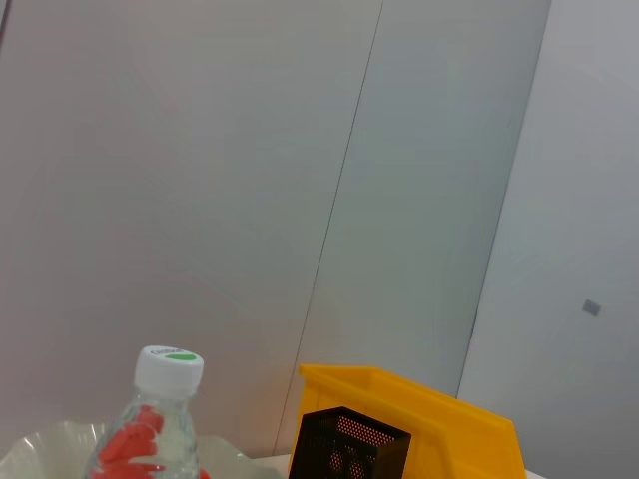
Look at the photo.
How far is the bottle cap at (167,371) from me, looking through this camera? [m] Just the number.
0.288
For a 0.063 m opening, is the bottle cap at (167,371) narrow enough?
yes
